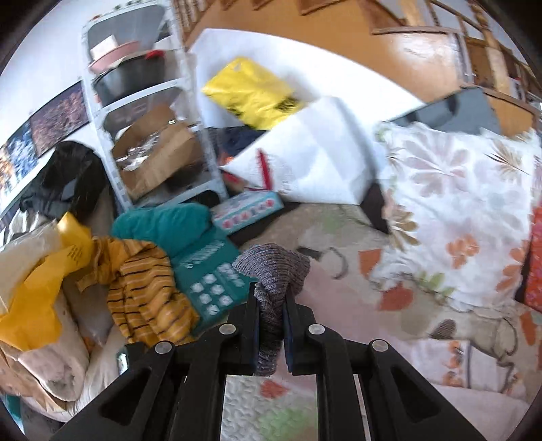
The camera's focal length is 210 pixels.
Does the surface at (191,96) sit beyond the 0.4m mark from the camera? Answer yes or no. Yes.
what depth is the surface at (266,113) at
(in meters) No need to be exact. ~0.53m.
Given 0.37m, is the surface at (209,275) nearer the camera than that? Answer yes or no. No.
